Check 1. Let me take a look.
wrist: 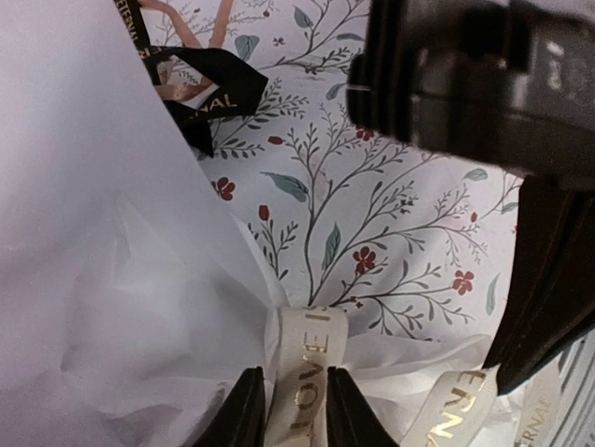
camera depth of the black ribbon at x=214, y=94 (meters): 0.20
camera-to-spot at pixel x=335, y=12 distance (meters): 0.24
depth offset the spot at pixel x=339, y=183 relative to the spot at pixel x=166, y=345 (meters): 0.04
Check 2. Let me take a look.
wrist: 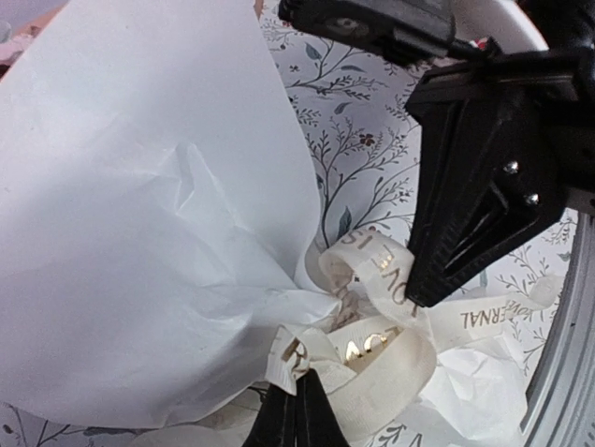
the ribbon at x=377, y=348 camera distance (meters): 0.11
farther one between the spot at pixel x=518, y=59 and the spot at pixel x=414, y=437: spot at pixel x=414, y=437
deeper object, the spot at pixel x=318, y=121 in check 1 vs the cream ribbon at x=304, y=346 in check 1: spot at pixel x=318, y=121 in check 1
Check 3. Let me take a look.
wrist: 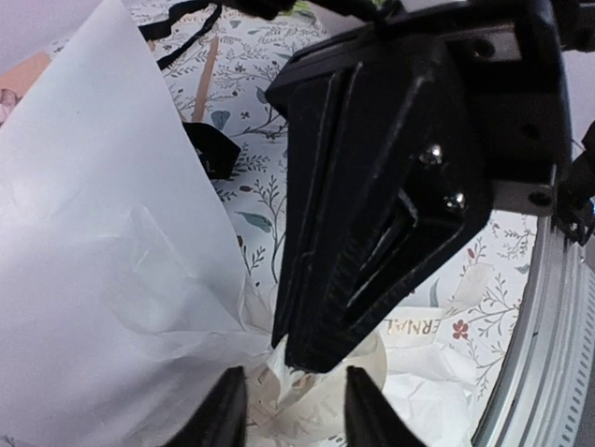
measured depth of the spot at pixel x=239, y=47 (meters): 0.38
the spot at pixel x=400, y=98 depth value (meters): 0.06
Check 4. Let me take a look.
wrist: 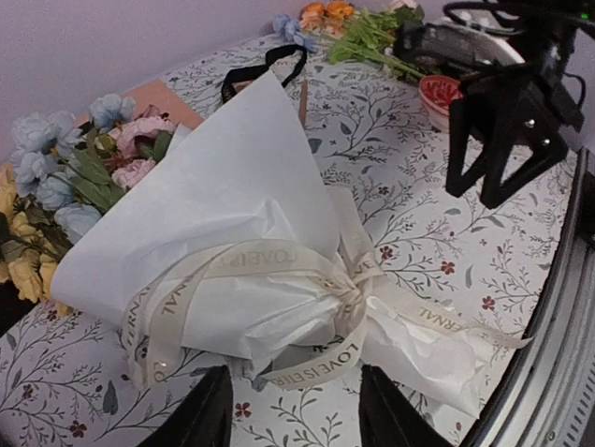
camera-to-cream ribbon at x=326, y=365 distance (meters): 0.22
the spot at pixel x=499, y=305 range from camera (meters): 0.30
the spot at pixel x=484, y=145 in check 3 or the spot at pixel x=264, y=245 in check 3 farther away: spot at pixel x=264, y=245 in check 3
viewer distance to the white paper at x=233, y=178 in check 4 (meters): 0.27
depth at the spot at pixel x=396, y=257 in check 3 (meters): 0.09
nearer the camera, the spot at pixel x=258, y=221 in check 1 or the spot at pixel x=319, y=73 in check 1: spot at pixel x=258, y=221 in check 1
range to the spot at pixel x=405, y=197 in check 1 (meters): 0.20
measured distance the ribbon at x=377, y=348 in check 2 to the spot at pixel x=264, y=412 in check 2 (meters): 0.06
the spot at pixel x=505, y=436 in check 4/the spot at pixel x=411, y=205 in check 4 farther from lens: spot at pixel x=411, y=205 in check 4
